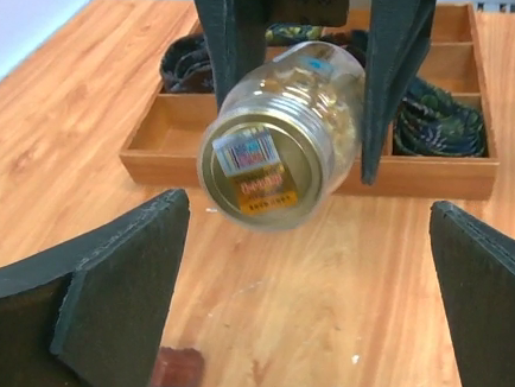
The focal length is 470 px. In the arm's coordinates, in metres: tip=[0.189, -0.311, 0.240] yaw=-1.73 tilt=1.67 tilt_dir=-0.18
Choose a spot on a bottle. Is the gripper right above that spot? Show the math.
Bottle: at (280, 146)
Going straight down, the gripper lands at: (307, 205)
Gap right in the image ~ -0.003 m
Gap up in the image ~ -0.001 m
Image right, in the arm's axes = (cos(yaw), sin(yaw)) = (cos(-1.73), sin(-1.73)) = (-0.159, -0.987)
Image up, in the arm's axes = (-sin(yaw), cos(yaw)) = (0.987, -0.159)
Move = gap right * image right + gap up * image up = -0.003 * (-0.159, -0.987) + (-0.001) * (0.987, -0.159) = (-0.001, 0.003) m
Goal = tip + move = (0.189, -0.311) + (-0.001, 0.003) = (0.188, -0.308) m
Length of the move = sqrt((-0.001)**2 + 0.003**2) = 0.003 m
Lined up (within 0.02 m)? 0.003 < 0.02, so yes
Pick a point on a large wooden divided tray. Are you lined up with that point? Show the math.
Large wooden divided tray: at (158, 154)
Going straight down, the gripper lands at: (307, 205)
Gap right in the image ~ -0.172 m
Gap up in the image ~ 0.208 m
Image right, in the arm's axes = (cos(yaw), sin(yaw)) = (cos(-1.73), sin(-1.73)) = (-0.159, -0.987)
Image up, in the arm's axes = (-sin(yaw), cos(yaw)) = (0.987, -0.159)
Move = gap right * image right + gap up * image up = -0.172 * (-0.159, -0.987) + 0.208 * (0.987, -0.159) = (0.233, 0.137) m
Goal = tip + move = (0.189, -0.311) + (0.233, 0.137) = (0.422, -0.174) m
Length of the move = sqrt(0.233**2 + 0.137**2) = 0.270 m
Lined up (within 0.02 m)? 0.270 >= 0.02, so no
